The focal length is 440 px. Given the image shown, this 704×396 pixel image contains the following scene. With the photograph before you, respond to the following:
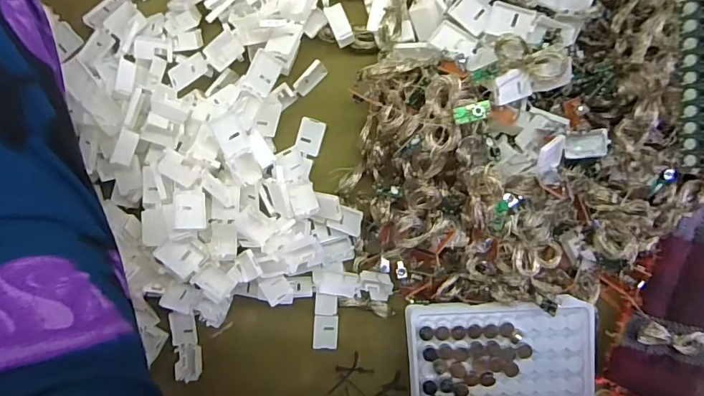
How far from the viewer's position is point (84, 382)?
17.6cm

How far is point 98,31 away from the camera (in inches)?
12.90

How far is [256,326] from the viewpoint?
0.358 metres

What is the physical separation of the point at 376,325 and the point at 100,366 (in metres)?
0.214

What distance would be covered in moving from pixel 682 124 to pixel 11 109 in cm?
35.6

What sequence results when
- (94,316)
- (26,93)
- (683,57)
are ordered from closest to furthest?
1. (94,316)
2. (26,93)
3. (683,57)

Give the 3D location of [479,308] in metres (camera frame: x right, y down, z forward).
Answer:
(0.093, 0.081, 0.323)

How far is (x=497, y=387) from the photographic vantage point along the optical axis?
1.067 feet

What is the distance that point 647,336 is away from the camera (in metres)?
0.325

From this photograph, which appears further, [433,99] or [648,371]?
[648,371]

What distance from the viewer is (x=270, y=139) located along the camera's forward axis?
33.3 centimetres

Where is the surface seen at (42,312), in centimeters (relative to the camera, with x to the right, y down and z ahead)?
(-12.3, 4.6, 17.6)

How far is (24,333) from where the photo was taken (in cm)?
17.0

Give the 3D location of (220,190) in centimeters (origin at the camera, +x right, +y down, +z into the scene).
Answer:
(-9.2, -0.5, 31.1)

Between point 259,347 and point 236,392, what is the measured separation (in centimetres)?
4.5

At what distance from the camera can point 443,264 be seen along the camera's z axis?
33.5 centimetres

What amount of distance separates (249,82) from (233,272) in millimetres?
132

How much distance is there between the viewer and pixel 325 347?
0.351 meters

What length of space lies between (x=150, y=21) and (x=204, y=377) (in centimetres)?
28.4

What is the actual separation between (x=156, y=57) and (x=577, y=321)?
353 mm

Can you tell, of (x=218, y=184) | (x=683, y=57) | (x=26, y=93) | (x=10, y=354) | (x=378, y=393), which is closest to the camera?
(x=10, y=354)

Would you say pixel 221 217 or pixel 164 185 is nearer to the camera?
pixel 164 185
